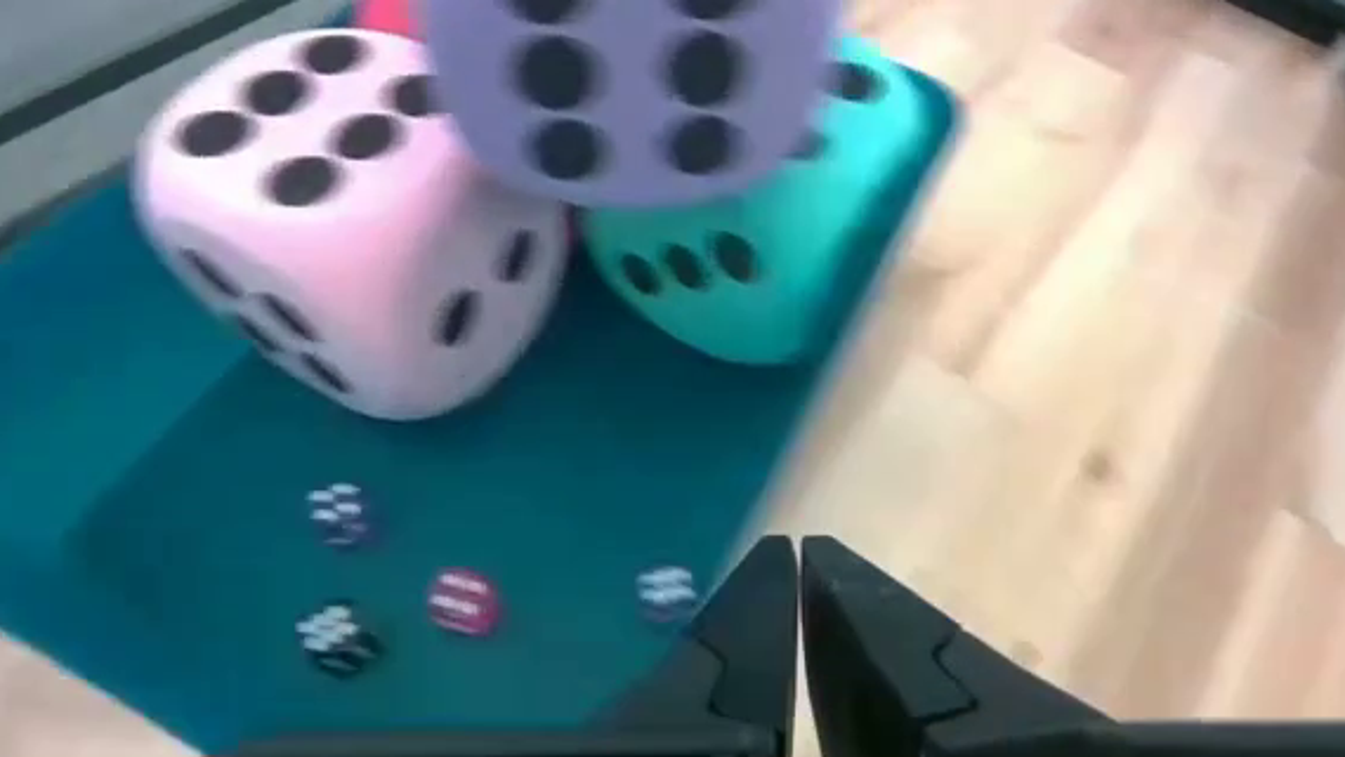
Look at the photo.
(1) Ignore everything else; how wide is the small black die at (x=338, y=644) (metres)?
Solution: Approx. 0.015 m.
(2) How far would I have to move to get from the small black die at (x=338, y=644) to the purple die at (x=626, y=104) in a straight line (metres)?
Solution: Approx. 0.149 m.
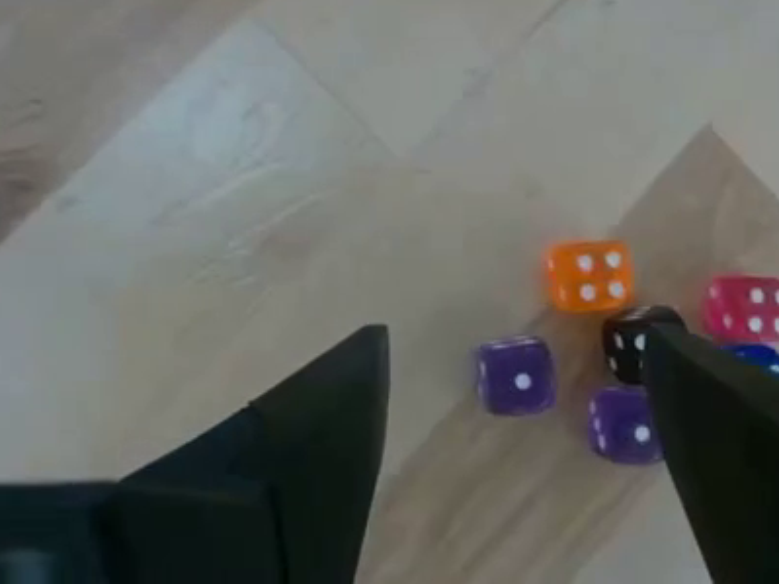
(3) Ignore everything else; how wide is the small orange die at (x=586, y=264) (metres)?
Solution: Approx. 0.017 m.
(4) How far would I have to move to get from the small purple die at (x=512, y=360) to the small black die at (x=625, y=329) in a straight line (metres)?
Solution: Approx. 0.025 m.
